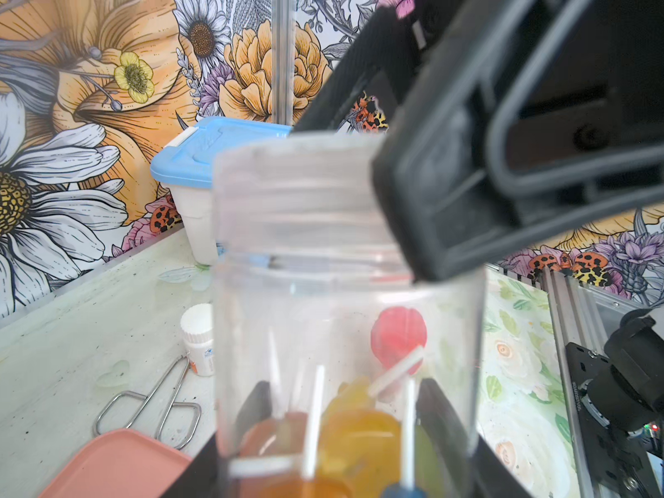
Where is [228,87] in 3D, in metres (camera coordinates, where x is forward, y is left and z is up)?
(0.613, 0.223, 0.330)

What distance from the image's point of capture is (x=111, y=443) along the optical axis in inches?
12.24

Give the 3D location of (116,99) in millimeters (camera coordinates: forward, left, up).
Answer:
(448, 334, 219)

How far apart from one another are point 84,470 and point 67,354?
152 mm

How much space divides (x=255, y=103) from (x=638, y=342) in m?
0.80

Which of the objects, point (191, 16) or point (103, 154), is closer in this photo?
point (103, 154)

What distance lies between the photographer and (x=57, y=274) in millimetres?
470

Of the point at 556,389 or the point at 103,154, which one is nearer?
the point at 556,389

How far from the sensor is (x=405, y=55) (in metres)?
0.10

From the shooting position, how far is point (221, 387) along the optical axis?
2.66 inches

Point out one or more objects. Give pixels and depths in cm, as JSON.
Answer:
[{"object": "bottle", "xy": [196, 340], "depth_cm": 33.2}]

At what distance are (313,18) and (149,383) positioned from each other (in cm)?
71.4

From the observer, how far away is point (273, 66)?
69.6 cm

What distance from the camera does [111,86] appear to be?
0.44 m

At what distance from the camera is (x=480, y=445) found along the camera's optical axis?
0.06 metres

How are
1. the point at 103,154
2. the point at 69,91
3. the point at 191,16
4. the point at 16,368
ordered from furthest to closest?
the point at 191,16, the point at 103,154, the point at 69,91, the point at 16,368

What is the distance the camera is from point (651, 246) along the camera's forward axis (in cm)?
50.8

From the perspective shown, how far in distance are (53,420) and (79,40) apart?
0.44 metres
